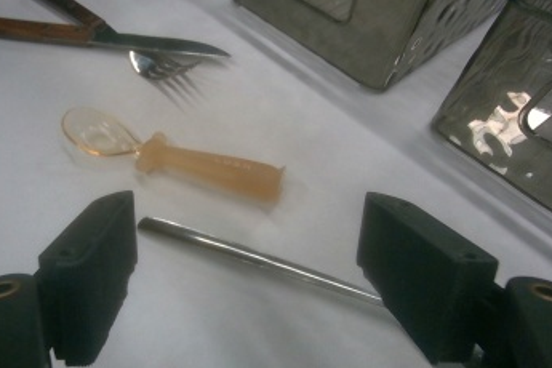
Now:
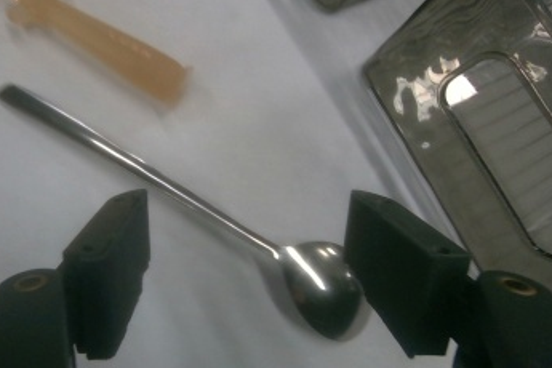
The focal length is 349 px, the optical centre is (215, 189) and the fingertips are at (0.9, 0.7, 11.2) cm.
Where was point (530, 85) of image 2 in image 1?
out of view
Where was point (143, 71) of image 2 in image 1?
[246, 180]
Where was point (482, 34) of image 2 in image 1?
[539, 66]
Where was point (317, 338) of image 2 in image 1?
out of view
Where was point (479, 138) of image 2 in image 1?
out of view
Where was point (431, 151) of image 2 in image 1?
[537, 179]
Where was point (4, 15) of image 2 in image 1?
[132, 167]
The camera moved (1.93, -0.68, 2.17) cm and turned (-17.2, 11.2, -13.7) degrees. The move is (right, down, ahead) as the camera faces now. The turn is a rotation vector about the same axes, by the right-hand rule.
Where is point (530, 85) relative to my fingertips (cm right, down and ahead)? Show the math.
Match in image 1: out of view, so can't triangulate
Depth ≈ 12.1 cm
Right of the camera = (x - centre x) × depth / focal length = (530 - 215) × 12.1 / 349 = 10.9 cm
Down from the camera = (y - centre y) × depth / focal length = (85 - 189) × 12.1 / 349 = -3.6 cm
From the fingertips = (right, down, depth) - fingertips = (10.9, -3.6, 12.1) - (0.9, 0.7, 11.2) = (10.0, -4.3, 0.9) cm
If I closed now, would that point be between the fingertips? no
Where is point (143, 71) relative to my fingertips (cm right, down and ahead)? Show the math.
Match in image 1: (246, 180)
Lens distortion: small
Corrected for the turn = (246, 180) rotated by (17.2, -11.2, 13.7) degrees = (192, 71)
Shift in x = 192 - 143 = 49 px
Pixels from centre = 192 - 215 = -23 px
Depth = (focal length × move right - pixels from centre × move ahead) / shift = (349 × 1.93 - (-23) × 2.17) / 49 = (673.57 - (-49.91)) / 49 = 723.48 / 49 = 14.8 cm
Right of the camera = (x - centre x) × depth / focal length = (143 - 215) × 14.8 / 349 = -3.1 cm
Down from the camera = (y - centre y) × depth / focal length = (71 - 189) × 14.8 / 349 = -5.0 cm
From the fingertips = (right, down, depth) - fingertips = (-3.1, -5.0, 14.8) - (0.9, 0.7, 11.2) = (-4.0, -5.7, 3.6) cm
If I closed now, would that point be between the fingertips? no
